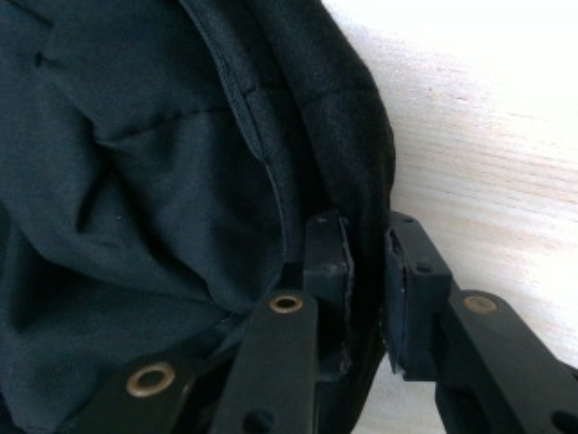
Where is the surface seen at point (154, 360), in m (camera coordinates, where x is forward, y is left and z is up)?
(0.062, 0.021, -0.022)

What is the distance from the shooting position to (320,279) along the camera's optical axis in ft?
0.251

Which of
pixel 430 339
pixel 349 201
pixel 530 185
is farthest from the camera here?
pixel 530 185

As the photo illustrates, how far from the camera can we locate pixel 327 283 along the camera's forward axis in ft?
0.251

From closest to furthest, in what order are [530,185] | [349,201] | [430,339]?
[430,339]
[349,201]
[530,185]

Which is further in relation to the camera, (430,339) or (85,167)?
(85,167)

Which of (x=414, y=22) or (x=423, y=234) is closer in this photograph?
(x=423, y=234)

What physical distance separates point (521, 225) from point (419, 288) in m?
0.076

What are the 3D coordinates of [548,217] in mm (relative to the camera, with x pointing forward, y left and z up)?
(123, -87, 0)

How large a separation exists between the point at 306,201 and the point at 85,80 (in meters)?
0.079

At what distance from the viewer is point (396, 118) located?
0.138 m

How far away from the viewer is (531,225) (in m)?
0.126

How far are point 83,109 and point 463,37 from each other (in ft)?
0.409

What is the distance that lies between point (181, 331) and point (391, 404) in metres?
0.090

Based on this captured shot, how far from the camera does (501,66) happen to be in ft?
0.402

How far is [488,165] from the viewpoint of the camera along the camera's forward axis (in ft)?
0.419

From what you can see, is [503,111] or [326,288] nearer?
[326,288]

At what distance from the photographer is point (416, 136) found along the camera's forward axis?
13.6 centimetres

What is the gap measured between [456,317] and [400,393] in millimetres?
106

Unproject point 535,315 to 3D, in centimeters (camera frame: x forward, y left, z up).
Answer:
(13.0, -8.7, -3.5)

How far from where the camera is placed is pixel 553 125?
119 millimetres

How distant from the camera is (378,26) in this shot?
0.444 ft
